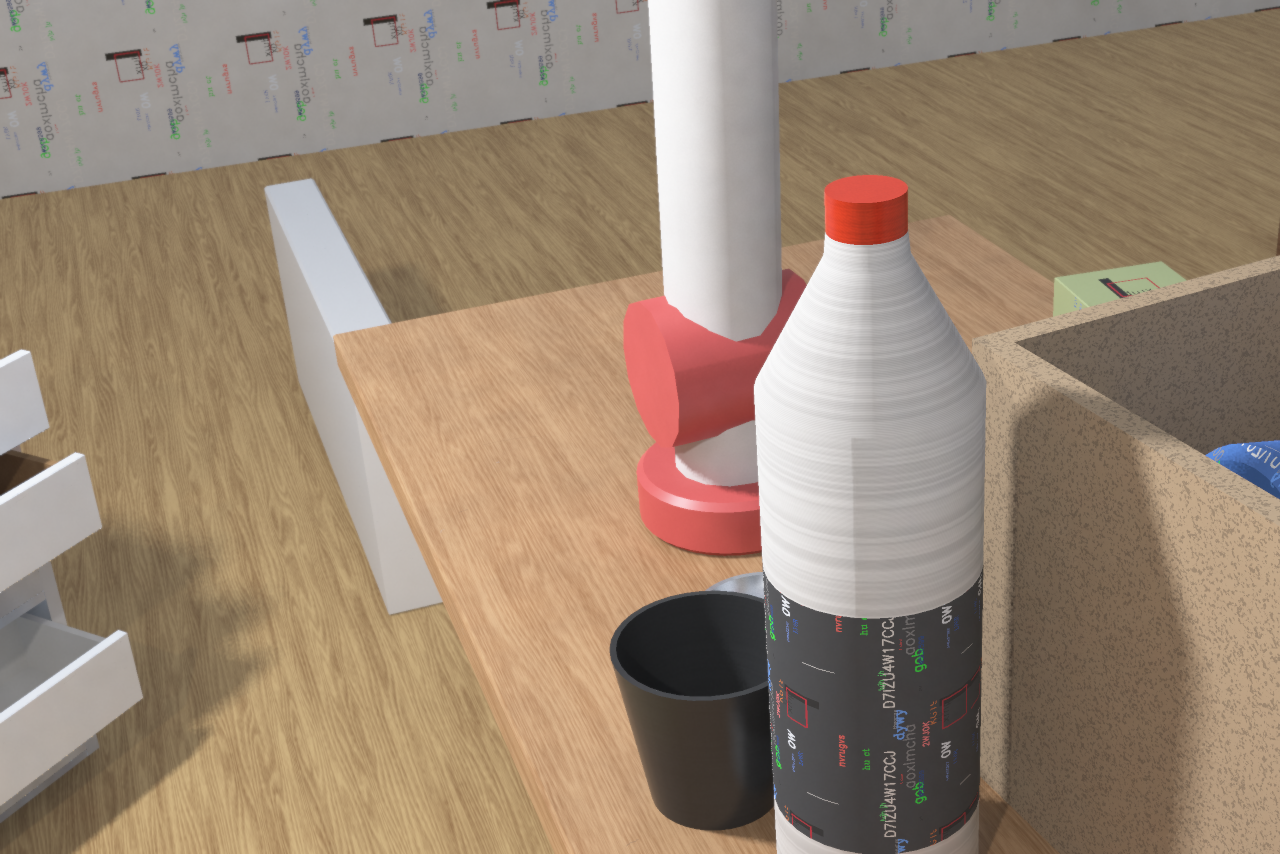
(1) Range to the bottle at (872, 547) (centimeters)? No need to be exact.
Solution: roughly 65 centimeters
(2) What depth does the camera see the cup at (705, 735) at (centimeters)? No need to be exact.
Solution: roughly 77 centimeters
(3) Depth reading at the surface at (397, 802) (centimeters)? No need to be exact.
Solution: roughly 179 centimeters
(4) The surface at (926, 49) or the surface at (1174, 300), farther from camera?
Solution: the surface at (926, 49)
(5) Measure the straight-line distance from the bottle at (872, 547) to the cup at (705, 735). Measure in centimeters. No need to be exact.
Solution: roughly 15 centimeters
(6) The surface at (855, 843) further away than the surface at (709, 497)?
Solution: no
